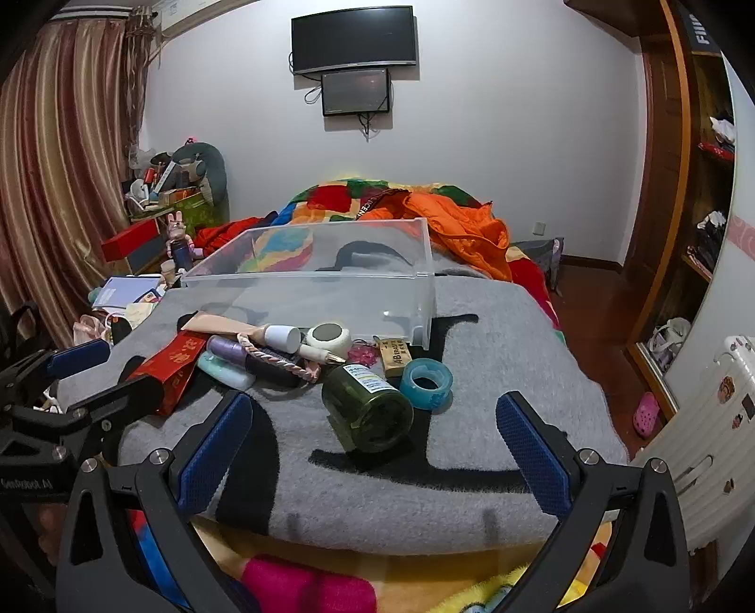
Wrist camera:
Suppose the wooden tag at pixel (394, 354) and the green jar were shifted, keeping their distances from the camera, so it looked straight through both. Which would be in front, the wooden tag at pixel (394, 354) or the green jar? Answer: the green jar
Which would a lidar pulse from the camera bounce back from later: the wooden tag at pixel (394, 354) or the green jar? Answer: the wooden tag
